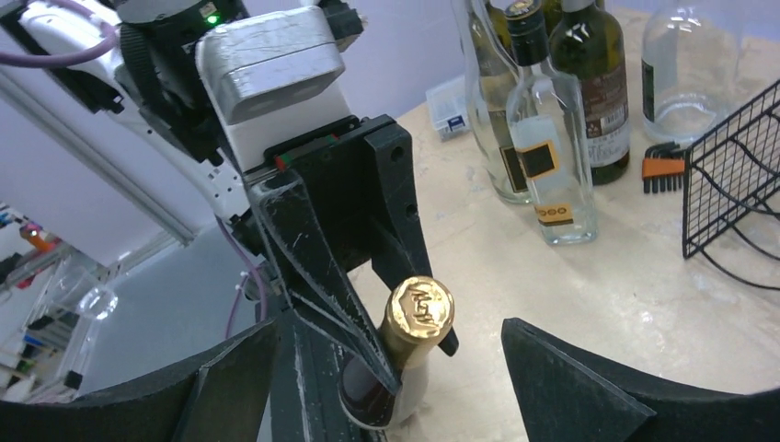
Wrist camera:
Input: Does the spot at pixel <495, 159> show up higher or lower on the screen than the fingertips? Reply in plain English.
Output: The spot at pixel <495, 159> is higher in the 2D image.
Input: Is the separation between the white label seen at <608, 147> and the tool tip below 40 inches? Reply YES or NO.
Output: YES
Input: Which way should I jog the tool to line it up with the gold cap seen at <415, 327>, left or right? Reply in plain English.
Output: For the gold cap seen at <415, 327>, it's right.
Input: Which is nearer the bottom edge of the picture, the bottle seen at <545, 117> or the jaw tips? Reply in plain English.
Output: The jaw tips are closer to the bottom edge than the bottle seen at <545, 117>.
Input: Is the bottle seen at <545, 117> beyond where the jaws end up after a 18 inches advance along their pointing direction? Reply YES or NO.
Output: NO
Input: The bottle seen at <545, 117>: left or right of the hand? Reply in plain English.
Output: That's right.
